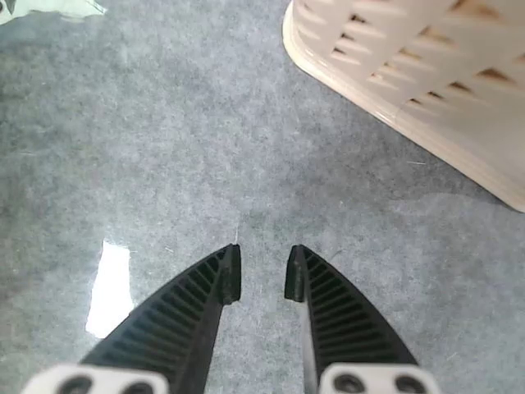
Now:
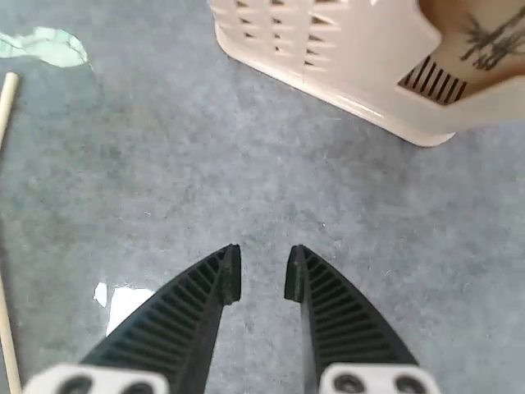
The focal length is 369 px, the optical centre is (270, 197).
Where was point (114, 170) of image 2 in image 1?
[132, 190]
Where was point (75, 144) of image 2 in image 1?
[87, 152]
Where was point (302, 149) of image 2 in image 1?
[371, 195]
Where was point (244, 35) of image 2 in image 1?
[332, 50]
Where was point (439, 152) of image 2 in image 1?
out of view
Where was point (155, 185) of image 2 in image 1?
[181, 216]
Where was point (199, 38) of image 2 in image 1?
[259, 35]
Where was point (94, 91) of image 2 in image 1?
[117, 87]
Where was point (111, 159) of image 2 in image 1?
[129, 177]
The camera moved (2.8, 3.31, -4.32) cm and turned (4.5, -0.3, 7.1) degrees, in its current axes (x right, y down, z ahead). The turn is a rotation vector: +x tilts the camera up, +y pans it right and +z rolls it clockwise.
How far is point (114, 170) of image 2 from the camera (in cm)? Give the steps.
Match in image 1: (132, 190)
Lens distortion: small
Without the rotation = (132, 190) rotated by (-4.5, 0.3, -7.1) degrees = (136, 236)
Disparity in y = 236 - 170 = 66 px
Pixels from centre = 236 - 197 = 39 px
Depth = (focal length · move down - pixels from centre · move ahead) / disparity = (369 · 3.31 - 39 · (-4.32)) / 66 = (1221.39 - (-168.48)) / 66 = 1389.87 / 66 = 21.1 cm
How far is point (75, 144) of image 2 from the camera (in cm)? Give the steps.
Match in image 1: (87, 152)
Lens distortion: small
Without the rotation = (87, 152) rotated by (-4.5, 0.3, -7.1) degrees = (88, 204)
Disparity in y = 204 - 144 = 60 px
Pixels from centre = 204 - 197 = 7 px
Depth = (focal length · move down - pixels from centre · move ahead) / disparity = (369 · 3.31 - 7 · (-4.32)) / 60 = (1221.39 - (-30.24)) / 60 = 1251.63 / 60 = 20.9 cm
